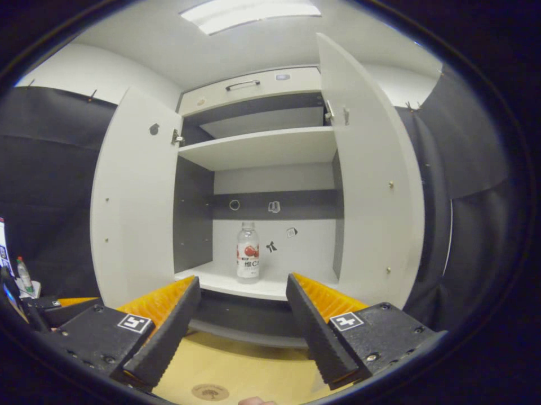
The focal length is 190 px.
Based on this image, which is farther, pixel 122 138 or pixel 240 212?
pixel 240 212

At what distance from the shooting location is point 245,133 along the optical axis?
709mm

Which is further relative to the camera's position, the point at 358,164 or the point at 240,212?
the point at 240,212

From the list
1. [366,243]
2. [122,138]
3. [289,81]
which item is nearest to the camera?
[366,243]

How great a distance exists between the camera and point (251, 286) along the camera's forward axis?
0.466 meters

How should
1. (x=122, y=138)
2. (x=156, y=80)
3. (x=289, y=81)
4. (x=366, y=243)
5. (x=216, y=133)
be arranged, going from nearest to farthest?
(x=366, y=243)
(x=122, y=138)
(x=289, y=81)
(x=216, y=133)
(x=156, y=80)

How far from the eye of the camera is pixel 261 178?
729 millimetres

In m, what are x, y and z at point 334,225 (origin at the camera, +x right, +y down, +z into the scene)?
(0.241, 0.096, 0.640)

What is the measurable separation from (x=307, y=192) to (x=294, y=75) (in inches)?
19.15

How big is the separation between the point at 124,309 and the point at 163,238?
43.8cm

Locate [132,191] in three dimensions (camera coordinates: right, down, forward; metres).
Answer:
(-0.325, -0.033, 0.336)

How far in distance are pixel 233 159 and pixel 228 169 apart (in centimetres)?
12.4

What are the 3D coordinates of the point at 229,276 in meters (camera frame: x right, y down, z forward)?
(-0.127, 0.279, 0.541)

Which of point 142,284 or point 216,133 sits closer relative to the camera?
point 142,284

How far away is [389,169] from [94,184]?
1.580ft

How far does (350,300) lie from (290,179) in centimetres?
63.1

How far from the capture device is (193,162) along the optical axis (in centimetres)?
60.8

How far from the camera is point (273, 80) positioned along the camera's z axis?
0.459 metres

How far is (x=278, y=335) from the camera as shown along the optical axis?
1.517 ft

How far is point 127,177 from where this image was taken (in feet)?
1.048

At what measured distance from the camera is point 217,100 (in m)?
0.488

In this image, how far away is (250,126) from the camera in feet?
2.137

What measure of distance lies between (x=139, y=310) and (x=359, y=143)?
32.5 cm
